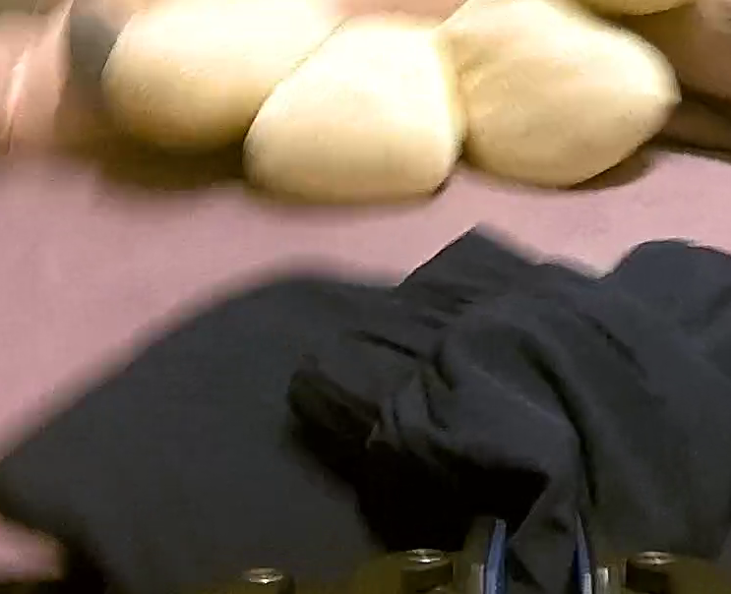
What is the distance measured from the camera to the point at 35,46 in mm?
698

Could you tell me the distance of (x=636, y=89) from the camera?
47.3 cm

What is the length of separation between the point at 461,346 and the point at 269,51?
42.0 centimetres

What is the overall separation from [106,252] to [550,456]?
38.3cm

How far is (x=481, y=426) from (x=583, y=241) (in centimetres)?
29.9

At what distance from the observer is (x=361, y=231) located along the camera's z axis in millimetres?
445

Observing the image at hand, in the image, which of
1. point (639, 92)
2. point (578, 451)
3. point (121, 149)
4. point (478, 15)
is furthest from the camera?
point (121, 149)

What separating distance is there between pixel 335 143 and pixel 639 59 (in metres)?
0.223

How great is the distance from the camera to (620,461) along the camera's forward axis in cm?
13.4

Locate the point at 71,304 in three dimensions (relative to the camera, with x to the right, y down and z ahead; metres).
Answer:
(-0.168, 0.002, 0.394)

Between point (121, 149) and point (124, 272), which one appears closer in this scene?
point (124, 272)

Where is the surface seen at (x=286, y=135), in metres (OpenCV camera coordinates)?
(-0.056, -0.108, 0.487)

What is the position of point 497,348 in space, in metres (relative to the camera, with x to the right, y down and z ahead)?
(0.028, 0.011, 0.154)

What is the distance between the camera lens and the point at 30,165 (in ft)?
2.117

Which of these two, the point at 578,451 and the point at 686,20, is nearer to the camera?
the point at 578,451

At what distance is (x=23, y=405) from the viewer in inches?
12.25

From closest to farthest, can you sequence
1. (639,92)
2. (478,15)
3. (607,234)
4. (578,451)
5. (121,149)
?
1. (578,451)
2. (607,234)
3. (639,92)
4. (478,15)
5. (121,149)

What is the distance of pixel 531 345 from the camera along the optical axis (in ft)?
0.493

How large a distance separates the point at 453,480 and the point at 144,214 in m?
0.412

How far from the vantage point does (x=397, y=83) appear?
497mm

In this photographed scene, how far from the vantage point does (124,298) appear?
1.287 feet

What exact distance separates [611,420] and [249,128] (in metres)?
0.431

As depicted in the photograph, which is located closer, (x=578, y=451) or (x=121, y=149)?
(x=578, y=451)
